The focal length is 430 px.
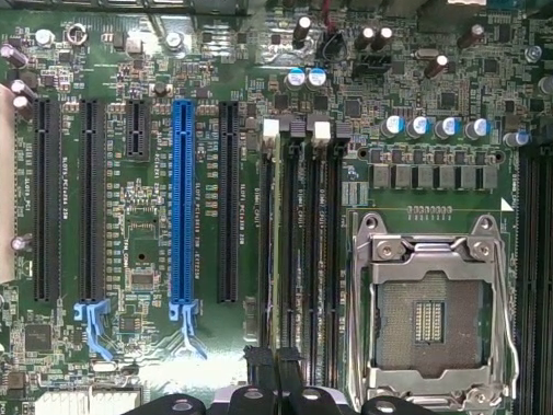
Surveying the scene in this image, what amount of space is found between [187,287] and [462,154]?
0.14m

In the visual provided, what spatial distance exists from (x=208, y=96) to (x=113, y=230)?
0.251 feet

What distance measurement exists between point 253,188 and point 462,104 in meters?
0.11

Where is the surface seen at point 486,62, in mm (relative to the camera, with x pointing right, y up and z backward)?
(102, 70, -216)

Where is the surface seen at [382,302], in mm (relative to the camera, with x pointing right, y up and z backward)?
(50, -45, -205)

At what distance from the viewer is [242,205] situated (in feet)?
0.66

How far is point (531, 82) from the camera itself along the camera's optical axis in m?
0.22

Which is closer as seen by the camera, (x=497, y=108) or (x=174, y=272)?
(x=174, y=272)

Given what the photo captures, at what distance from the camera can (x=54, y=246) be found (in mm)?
192

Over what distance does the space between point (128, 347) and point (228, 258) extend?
0.206 ft

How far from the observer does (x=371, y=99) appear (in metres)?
0.21

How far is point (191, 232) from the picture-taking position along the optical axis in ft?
0.65

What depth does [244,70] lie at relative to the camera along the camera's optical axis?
0.20 meters

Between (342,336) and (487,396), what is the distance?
3.02 inches

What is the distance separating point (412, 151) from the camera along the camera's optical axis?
0.21 metres

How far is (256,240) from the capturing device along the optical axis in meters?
0.20

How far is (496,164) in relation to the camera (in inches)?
8.45

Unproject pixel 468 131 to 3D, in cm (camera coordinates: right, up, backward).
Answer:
(9.2, 3.6, -21.2)

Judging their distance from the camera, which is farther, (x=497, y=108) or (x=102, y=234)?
(x=497, y=108)

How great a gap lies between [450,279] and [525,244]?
4.2 centimetres
